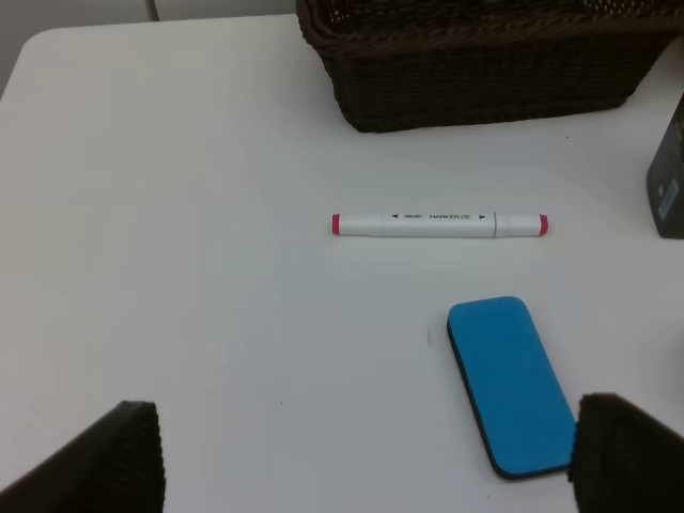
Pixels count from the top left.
(1) Which way should the end effector shift to line up with the bottle @ [668, 176], left or right? Tell me briefly.
Solution: My answer: right.
(2) Are you pointing at the dark basket @ [481, 64] closely enough that the miss is under 4.5 cm?
Solution: No
(3) what's the forward distance to the marker @ [438, 223] from the fingertips along the gripper's pointing direction
Tell me briefly.
Solution: Estimated 32.1 cm.
